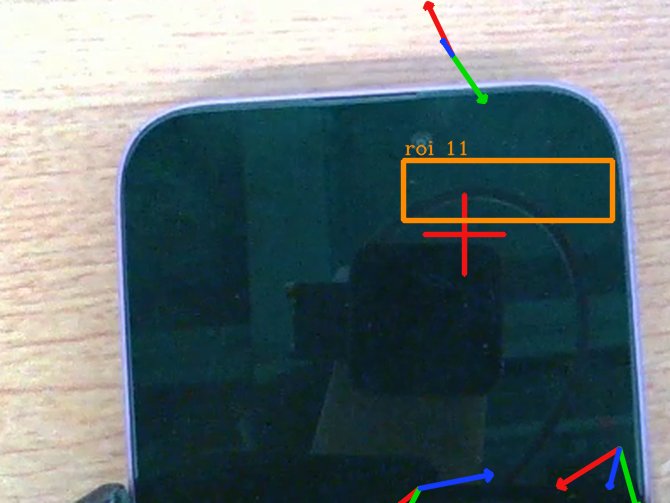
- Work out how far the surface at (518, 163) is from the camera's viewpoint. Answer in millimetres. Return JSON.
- {"value_mm": 90}
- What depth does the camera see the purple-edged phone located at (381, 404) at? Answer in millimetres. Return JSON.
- {"value_mm": 87}
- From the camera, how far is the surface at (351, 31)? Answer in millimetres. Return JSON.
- {"value_mm": 106}
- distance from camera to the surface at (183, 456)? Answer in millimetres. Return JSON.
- {"value_mm": 89}
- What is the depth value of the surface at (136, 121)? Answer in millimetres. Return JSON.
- {"value_mm": 106}
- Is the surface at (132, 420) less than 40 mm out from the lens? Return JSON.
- {"value": false}
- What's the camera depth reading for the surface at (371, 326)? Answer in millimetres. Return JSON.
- {"value_mm": 89}
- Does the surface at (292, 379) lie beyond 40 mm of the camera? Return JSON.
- {"value": true}
